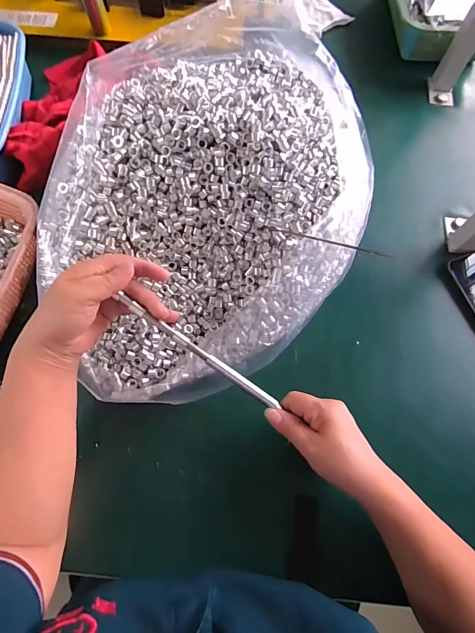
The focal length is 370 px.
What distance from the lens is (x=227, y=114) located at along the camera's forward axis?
423 mm

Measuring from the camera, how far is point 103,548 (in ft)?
1.269

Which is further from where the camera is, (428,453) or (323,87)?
(323,87)

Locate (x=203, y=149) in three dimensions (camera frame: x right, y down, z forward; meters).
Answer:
(-0.040, -0.197, 0.430)

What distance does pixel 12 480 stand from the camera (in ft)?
1.095

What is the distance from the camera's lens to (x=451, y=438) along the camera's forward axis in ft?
1.502

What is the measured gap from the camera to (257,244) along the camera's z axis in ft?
1.456

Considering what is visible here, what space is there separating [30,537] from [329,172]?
498mm

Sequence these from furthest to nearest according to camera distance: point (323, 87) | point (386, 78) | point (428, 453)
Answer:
point (386, 78)
point (323, 87)
point (428, 453)

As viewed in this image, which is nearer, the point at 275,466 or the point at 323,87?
the point at 275,466

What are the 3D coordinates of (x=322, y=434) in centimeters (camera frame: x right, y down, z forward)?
(8.3, 11.5, 35.6)

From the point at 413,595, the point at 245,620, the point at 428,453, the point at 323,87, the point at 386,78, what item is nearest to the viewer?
the point at 245,620

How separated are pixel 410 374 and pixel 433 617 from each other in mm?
240

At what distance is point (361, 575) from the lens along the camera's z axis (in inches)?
14.74

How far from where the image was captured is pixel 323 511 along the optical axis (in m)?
0.401

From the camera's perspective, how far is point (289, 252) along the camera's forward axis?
43.1 cm

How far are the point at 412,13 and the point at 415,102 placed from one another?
13.8 cm

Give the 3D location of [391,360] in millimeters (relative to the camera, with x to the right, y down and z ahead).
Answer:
(196, 56, 462)

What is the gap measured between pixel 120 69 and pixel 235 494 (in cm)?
53.0

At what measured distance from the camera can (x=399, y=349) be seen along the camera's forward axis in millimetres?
463

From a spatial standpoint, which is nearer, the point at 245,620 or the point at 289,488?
the point at 245,620

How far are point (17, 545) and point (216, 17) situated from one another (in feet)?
2.023

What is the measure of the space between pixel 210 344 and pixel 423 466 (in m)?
0.296
